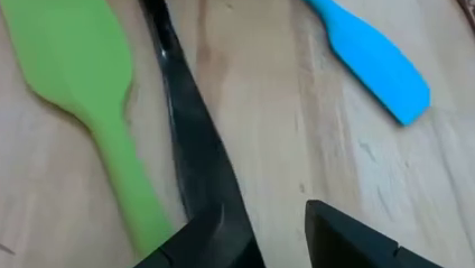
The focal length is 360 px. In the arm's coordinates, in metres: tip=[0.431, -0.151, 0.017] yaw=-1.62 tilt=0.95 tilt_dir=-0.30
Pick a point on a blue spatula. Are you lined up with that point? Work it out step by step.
Blue spatula: at (368, 53)
Going straight down, the gripper lands at: (243, 230)
Offset right in the image ≈ 0.066 m
Offset up in the image ≈ 0.097 m
Image right, in the arm's axes = (cos(yaw), sin(yaw)) = (cos(-1.62), sin(-1.62)) = (-0.049, -0.999)
Image up, in the arm's axes = (-sin(yaw), cos(yaw)) = (0.999, -0.049)
Move = offset right * image right + offset up * image up = 0.066 * (-0.049, -0.999) + 0.097 * (0.999, -0.049) = (0.094, -0.071) m
Goal = tip + move = (0.431, -0.151) + (0.094, -0.071) = (0.525, -0.222) m
Length of the move = sqrt(0.094^2 + (-0.071)^2) = 0.118 m
Lined up (within 0.02 m)? 0.118 >= 0.02, so no
